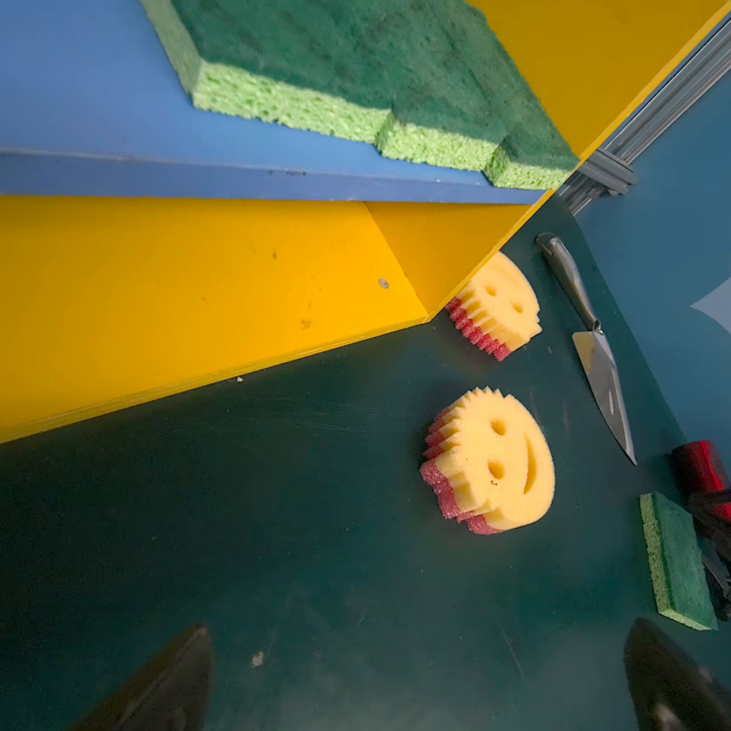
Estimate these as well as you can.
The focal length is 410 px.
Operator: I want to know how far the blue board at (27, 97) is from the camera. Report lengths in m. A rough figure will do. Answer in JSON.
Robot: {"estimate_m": 0.09}
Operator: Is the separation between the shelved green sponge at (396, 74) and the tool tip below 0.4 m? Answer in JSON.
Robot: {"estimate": true}
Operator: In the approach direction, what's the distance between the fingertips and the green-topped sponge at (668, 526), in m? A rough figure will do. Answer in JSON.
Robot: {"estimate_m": 0.27}
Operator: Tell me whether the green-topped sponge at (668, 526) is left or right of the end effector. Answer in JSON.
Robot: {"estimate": "right"}
